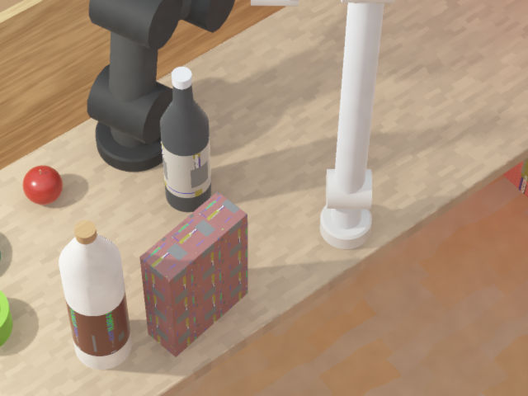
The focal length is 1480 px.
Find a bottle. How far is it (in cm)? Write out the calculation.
Position in the image: (186, 147)
Endpoints: (162, 141), (209, 137)
Span in pixels = sqrt((209 - 162)^2 + (141 - 137)^2) = 47 px
True span: about 7.3 cm
Depth = focal length * true span / span in pixels = 1480 * 7.3 / 47 = 229.9 cm
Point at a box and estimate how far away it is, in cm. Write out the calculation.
Position in the image: (195, 273)
Endpoints: (146, 317), (246, 227)
Span in pixels = sqrt((246 - 146)^2 + (317 - 227)^2) = 135 px
True span: about 21.0 cm
Depth = focal length * true span / span in pixels = 1480 * 21.0 / 135 = 230.2 cm
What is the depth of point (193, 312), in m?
2.22
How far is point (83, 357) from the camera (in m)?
2.25
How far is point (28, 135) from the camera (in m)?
2.80
